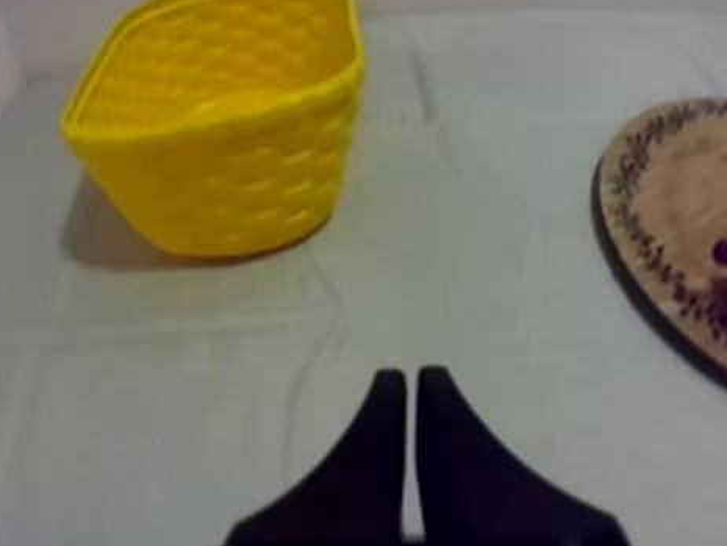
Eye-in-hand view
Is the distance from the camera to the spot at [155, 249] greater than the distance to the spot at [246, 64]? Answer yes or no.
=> no
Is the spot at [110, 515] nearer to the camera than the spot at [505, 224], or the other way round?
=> spot at [110, 515]
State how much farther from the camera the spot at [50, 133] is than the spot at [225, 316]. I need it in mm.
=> 192
